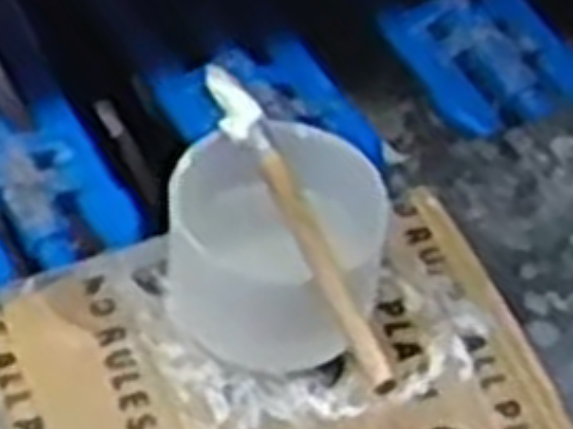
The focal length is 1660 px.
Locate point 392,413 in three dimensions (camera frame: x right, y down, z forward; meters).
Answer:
(0.047, 0.088, 0.733)

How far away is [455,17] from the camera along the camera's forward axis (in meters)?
0.999

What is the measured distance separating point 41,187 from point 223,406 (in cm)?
19.9

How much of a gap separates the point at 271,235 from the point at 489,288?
144 millimetres

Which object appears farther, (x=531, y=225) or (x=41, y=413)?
(x=531, y=225)

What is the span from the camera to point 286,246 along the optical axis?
2.255 feet

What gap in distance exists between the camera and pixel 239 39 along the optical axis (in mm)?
963

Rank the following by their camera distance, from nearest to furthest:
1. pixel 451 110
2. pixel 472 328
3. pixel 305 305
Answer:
pixel 305 305 < pixel 472 328 < pixel 451 110

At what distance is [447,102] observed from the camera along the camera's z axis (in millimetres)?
982

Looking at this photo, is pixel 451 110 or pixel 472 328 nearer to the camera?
pixel 472 328

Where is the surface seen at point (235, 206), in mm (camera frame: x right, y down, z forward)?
(-22, -4, 712)

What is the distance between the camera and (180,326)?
2.462ft

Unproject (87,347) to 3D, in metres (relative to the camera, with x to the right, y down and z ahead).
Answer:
(-0.089, 0.060, 0.746)

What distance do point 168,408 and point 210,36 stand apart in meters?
0.313

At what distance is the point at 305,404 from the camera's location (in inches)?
28.81

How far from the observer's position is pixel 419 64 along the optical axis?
0.986 m

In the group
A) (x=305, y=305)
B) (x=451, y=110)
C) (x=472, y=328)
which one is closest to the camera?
(x=305, y=305)

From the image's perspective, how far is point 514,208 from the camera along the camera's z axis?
0.841m

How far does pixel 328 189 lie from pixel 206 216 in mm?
72

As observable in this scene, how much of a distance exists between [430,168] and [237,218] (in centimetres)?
19.1

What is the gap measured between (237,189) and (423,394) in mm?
126

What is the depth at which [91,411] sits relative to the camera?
717 mm
